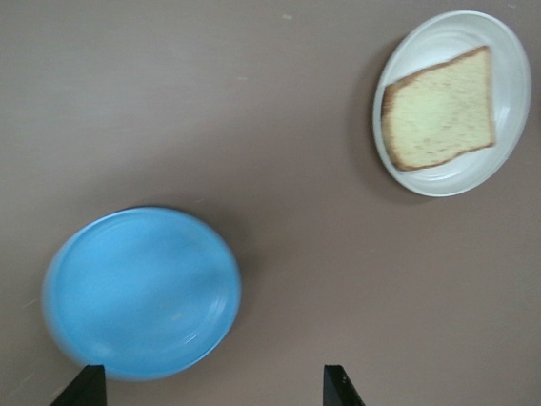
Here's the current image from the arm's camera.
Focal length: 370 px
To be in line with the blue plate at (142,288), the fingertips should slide 9.8 cm left.
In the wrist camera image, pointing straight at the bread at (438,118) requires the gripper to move up.
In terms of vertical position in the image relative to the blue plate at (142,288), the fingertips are further down.
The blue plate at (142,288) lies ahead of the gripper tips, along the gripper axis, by 24.5 cm.
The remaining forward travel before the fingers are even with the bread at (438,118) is 27.5 cm.
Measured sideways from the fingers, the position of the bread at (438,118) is 24.0 cm right.
